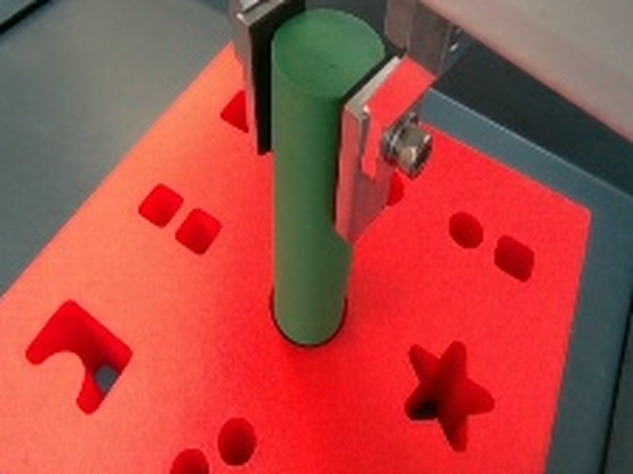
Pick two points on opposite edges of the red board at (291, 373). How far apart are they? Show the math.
Actual size: about 23.4 cm
Endpoints: (26, 273), (544, 468)
Size in pixels = sqrt((544 - 26)^2 + (468 - 273)^2) = 553 px
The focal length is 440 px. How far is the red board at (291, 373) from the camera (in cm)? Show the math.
Depth = focal length * actual size / size in pixels = 440 * 23.4 / 553 = 18.6 cm
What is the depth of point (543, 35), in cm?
6.1
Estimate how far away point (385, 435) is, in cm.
17.5
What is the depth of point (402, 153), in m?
0.11
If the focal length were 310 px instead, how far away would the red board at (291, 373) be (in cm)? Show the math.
Depth = focal length * actual size / size in pixels = 310 * 23.4 / 553 = 13.1 cm
